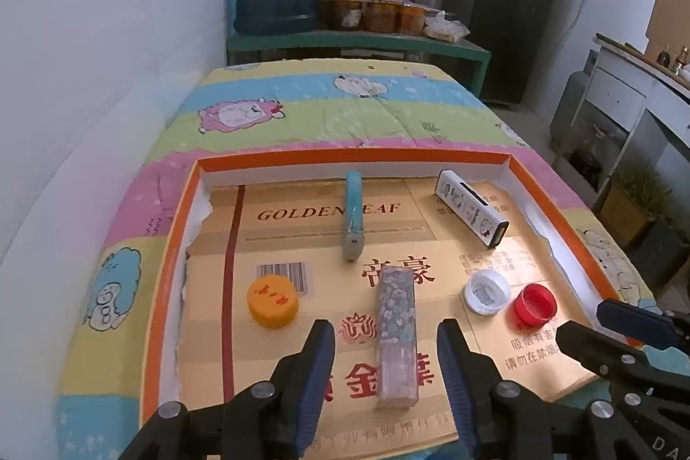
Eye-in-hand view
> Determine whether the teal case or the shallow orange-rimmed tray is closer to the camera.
The shallow orange-rimmed tray sits closer.
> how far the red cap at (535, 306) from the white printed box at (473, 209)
3.5 in
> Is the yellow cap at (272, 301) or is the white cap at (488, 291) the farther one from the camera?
The white cap is more distant.
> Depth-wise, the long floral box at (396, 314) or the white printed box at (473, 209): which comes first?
I'd say the long floral box.
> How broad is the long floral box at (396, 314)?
I'd say 0.8 in.
